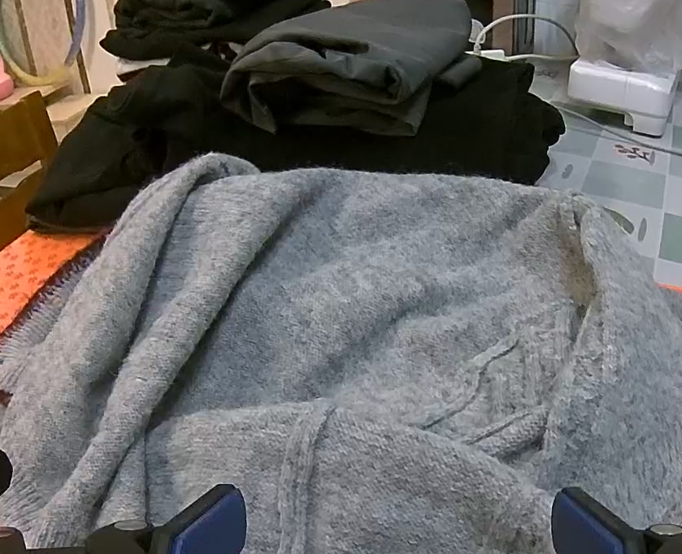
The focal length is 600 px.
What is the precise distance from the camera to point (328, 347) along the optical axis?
403mm

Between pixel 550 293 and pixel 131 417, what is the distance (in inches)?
11.37

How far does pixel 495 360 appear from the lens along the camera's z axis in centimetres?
37.6

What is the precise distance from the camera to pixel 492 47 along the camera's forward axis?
975 mm

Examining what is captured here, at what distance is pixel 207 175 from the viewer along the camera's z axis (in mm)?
463

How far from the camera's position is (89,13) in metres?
2.67

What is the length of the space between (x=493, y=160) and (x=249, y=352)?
0.854 feet

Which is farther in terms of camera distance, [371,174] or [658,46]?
[658,46]

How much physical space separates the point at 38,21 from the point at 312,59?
3.20 meters

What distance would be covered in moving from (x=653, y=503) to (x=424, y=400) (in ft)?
0.50

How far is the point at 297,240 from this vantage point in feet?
1.48

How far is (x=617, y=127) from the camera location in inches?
31.33

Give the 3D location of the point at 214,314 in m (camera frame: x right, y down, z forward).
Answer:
(-0.083, 0.024, 0.390)

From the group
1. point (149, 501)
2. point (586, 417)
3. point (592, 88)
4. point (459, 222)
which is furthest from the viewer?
point (592, 88)

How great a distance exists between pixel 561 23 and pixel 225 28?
741 mm

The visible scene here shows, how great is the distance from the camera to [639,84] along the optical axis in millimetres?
740

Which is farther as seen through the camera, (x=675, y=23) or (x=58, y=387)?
(x=675, y=23)

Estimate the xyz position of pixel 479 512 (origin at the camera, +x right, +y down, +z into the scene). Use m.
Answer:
(0.064, 0.109, 0.261)

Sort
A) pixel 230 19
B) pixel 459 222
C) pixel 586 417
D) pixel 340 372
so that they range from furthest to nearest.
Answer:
pixel 230 19 → pixel 459 222 → pixel 340 372 → pixel 586 417

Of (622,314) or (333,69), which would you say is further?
(333,69)

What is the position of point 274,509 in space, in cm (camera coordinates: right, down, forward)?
(-3.7, 12.0, 29.8)

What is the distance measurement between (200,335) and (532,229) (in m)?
0.25

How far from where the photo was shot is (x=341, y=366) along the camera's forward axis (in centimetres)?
40.4
